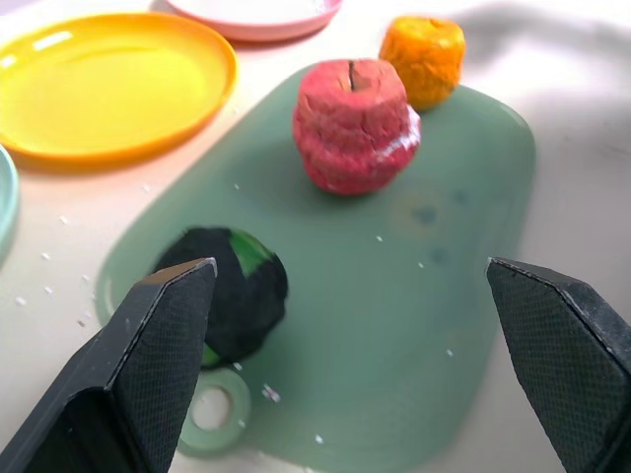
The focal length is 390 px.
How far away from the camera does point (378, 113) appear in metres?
0.199

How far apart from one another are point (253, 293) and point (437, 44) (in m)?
0.221

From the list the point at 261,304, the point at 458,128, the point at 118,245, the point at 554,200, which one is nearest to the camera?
the point at 261,304

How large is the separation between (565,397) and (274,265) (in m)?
0.112

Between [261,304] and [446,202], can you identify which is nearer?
[261,304]

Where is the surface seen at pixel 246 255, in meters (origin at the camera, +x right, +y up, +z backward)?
(-0.027, -0.007, -0.154)

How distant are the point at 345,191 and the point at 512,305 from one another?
147 millimetres

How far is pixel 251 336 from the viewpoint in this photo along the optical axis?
0.150 metres

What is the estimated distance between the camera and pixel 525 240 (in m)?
0.232

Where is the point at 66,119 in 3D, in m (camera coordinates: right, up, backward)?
(-0.187, 0.089, -0.288)

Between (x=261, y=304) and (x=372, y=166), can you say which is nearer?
(x=261, y=304)

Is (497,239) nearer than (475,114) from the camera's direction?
Yes

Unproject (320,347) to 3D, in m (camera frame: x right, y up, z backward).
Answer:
(0.002, -0.052, -0.186)

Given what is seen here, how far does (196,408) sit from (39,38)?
1.127 ft

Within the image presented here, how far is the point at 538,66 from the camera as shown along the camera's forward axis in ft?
1.184

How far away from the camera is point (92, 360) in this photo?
60mm

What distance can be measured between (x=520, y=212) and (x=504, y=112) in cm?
10.7

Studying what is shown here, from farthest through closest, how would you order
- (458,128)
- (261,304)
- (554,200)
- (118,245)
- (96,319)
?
(458,128)
(554,200)
(118,245)
(96,319)
(261,304)

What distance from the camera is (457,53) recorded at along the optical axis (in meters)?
0.273

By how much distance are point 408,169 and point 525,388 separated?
7.72 inches

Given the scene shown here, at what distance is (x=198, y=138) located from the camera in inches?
11.21

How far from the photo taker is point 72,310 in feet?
0.649

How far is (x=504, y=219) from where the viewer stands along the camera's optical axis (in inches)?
9.48
